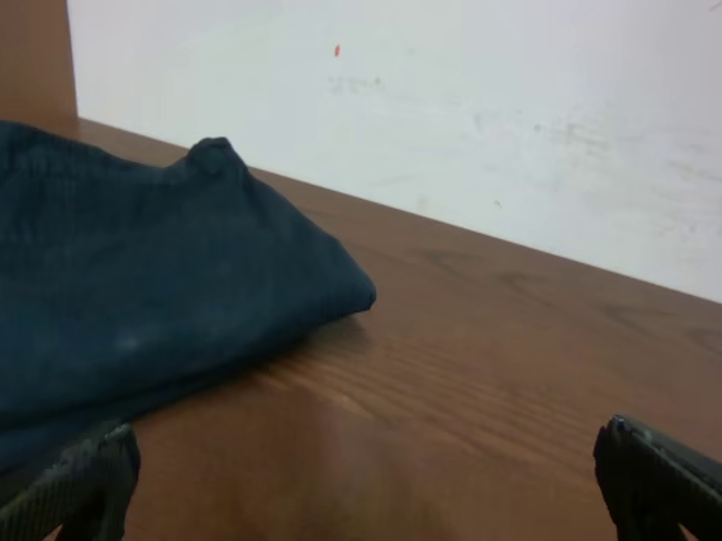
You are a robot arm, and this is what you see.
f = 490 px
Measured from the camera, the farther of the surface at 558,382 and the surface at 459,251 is the surface at 459,251.
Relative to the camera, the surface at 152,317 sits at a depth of 24.9 cm.
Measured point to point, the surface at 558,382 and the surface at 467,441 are 11.8 cm apart.
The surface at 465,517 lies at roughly 27.6 cm from the camera.
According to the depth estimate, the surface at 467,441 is 32.5 cm from the camera.
